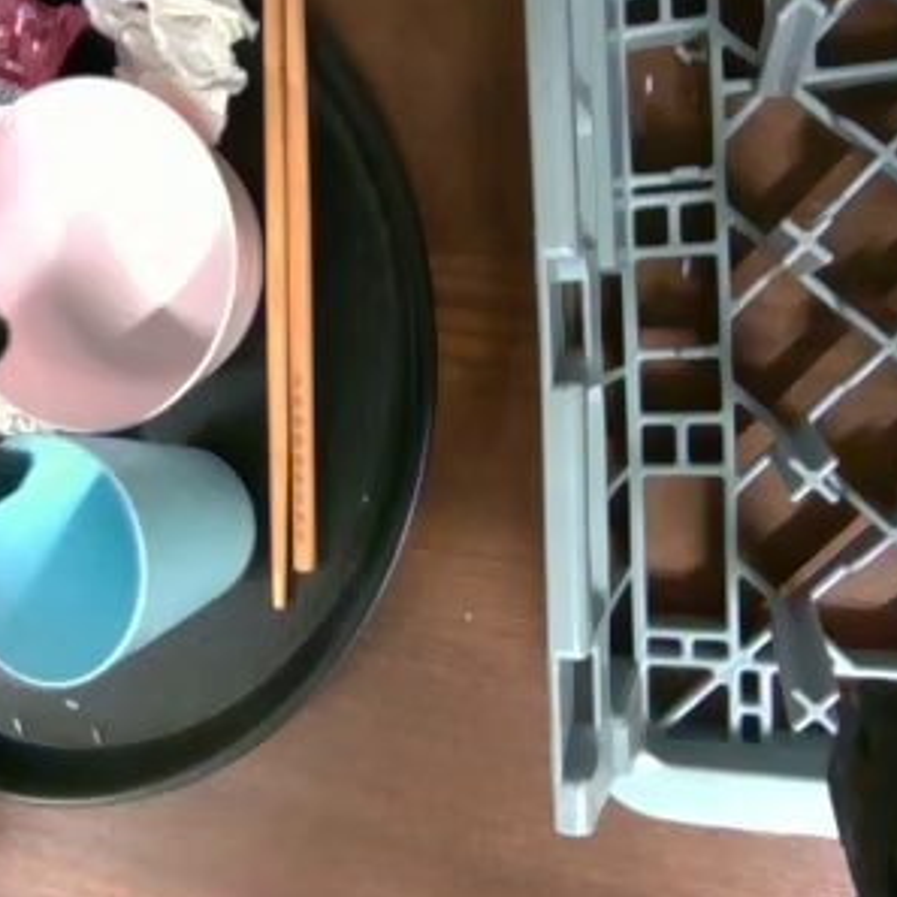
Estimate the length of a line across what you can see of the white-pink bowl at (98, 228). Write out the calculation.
Actual size ~ 12.2 cm
Edges: (56, 81), (157, 410)
Size in pixels = sqrt((157 - 56)**2 + (410 - 81)**2) = 344 px
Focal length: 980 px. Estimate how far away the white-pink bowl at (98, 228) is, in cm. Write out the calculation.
Depth = focal length * actual size / size in pixels = 980 * 12.2 / 344 = 34.8 cm
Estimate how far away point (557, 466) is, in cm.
23.7
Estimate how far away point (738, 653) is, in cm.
30.5
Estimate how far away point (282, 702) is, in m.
0.360
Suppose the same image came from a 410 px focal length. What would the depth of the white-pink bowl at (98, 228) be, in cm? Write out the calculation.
Depth = focal length * actual size / size in pixels = 410 * 12.2 / 344 = 14.5 cm
